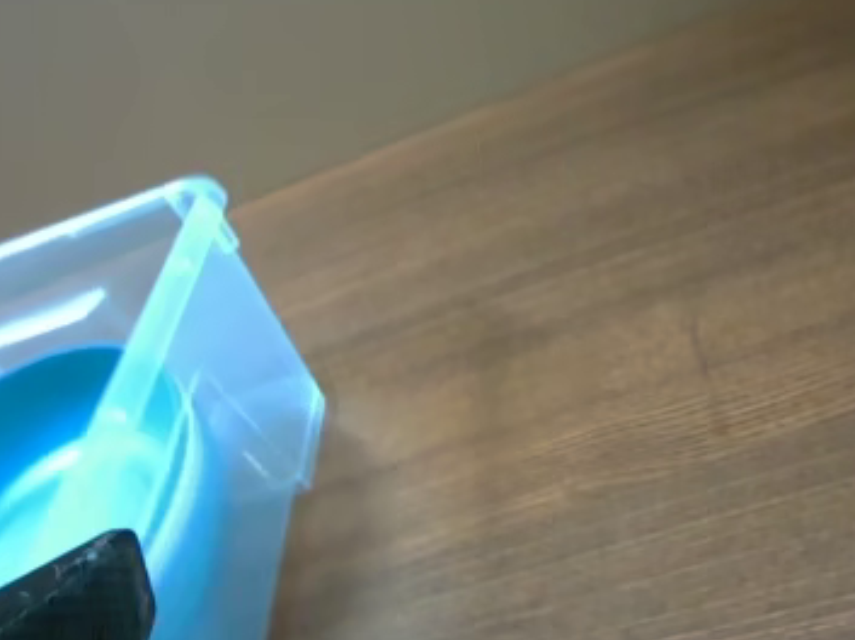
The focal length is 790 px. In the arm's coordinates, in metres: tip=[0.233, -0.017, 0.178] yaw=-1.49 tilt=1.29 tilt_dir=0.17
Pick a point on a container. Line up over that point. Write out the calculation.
Container: pixel (59, 393)
Spot straight below the gripper: below the picture
Offset right in the picture ≈ -0.311 m
Offset up in the picture ≈ 0.215 m
Picture right, in the arm's axes = (cos(yaw), sin(yaw)) = (cos(-1.49), sin(-1.49)) = (0.081, -0.997)
Picture up, in the arm's axes = (-sin(yaw), cos(yaw)) = (0.997, 0.081)
Move = offset right × picture right + offset up × picture up = -0.311 × (0.081, -0.997) + 0.215 × (0.997, 0.081) = (0.189, 0.327) m
New position = tip + move = (0.233, -0.017) + (0.189, 0.327) = (0.422, 0.310) m
Length of the move = √(0.189² + 0.327²) = 0.378 m
Lined up already (within 0.02 m)? 0.378 ≥ 0.02, so no
